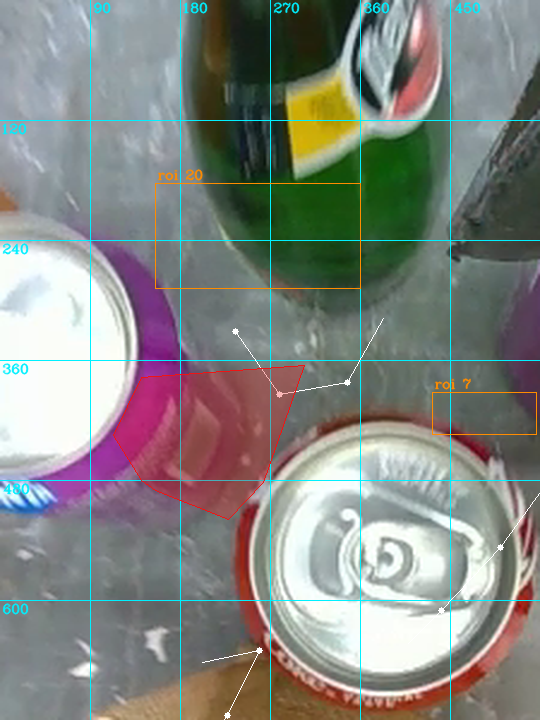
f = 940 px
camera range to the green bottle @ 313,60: 8 inches
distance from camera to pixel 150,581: 12 inches
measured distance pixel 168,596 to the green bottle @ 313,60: 7 inches
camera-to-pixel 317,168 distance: 8 inches
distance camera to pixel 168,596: 12 inches
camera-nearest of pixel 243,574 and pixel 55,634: Pixel 243,574
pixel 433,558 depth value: 7 inches
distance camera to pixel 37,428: 8 inches
